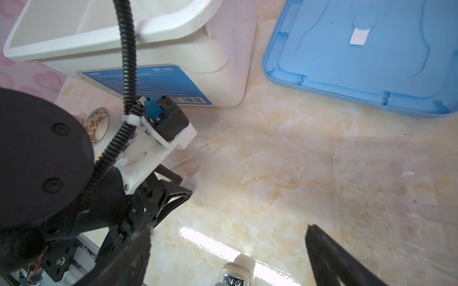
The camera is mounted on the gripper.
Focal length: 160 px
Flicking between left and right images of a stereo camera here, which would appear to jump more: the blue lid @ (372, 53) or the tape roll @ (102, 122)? the blue lid
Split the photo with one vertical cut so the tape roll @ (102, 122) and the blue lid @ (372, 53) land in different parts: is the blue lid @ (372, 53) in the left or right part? right
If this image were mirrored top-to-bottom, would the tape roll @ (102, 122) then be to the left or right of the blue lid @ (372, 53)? left
